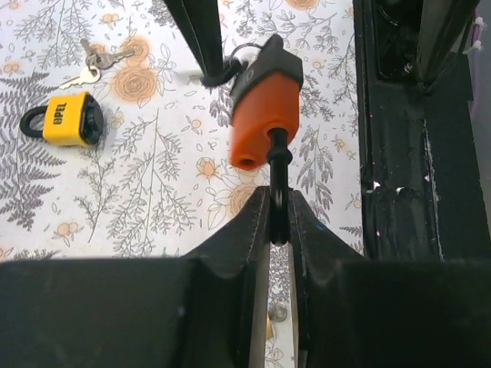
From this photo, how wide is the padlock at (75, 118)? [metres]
Close to 0.046 metres.
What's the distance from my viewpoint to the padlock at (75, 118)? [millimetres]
I'd estimate 311 millimetres.
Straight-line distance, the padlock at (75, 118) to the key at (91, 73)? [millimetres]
Roughly 72 millimetres in a straight line.
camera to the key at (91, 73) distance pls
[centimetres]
Around 36.0 centimetres.
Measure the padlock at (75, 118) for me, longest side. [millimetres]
I'd put the padlock at (75, 118) at 73 millimetres.
